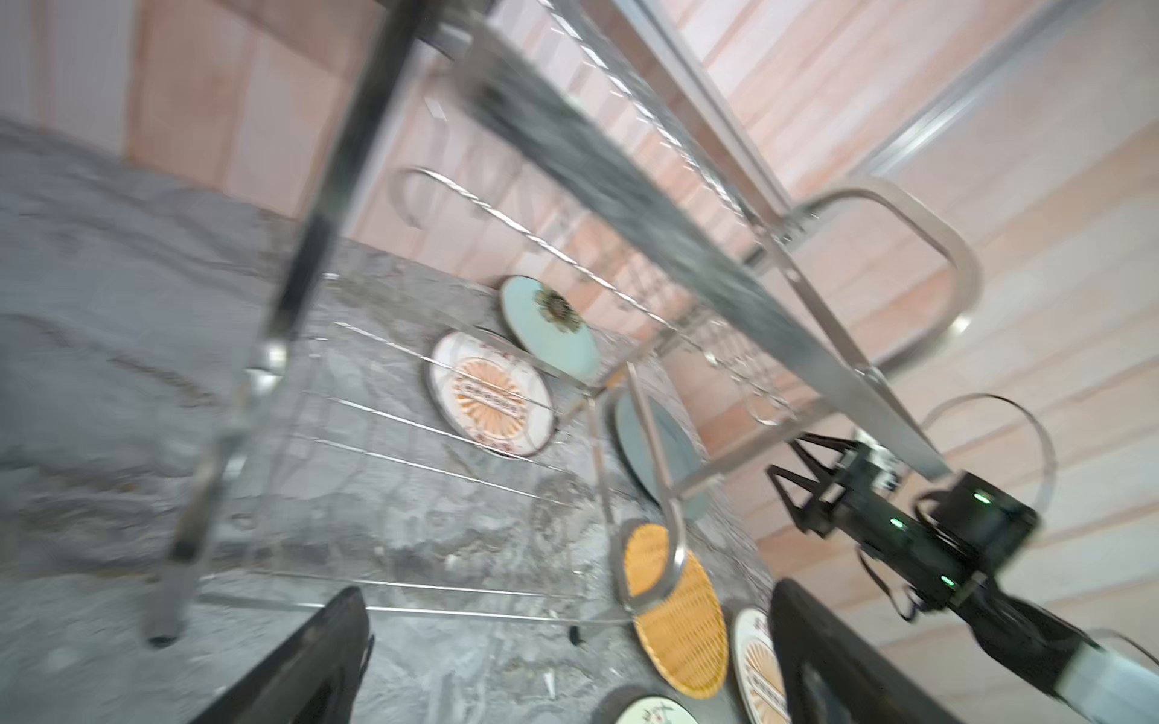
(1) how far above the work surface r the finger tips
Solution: approximately 26.0 centimeters
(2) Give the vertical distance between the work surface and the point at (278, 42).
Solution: approximately 14.3 centimeters
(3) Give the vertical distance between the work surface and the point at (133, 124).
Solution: approximately 1.9 centimeters
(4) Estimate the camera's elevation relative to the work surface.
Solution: approximately 33.9 centimeters
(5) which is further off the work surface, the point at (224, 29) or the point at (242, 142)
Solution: the point at (224, 29)
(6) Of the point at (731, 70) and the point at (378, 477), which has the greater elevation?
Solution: the point at (731, 70)
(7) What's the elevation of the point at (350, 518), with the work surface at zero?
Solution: approximately 0.0 centimeters
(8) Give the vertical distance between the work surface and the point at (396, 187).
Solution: approximately 6.8 centimeters
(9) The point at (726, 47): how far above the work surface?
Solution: approximately 42.3 centimeters
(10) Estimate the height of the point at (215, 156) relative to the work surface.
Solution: approximately 2.0 centimeters
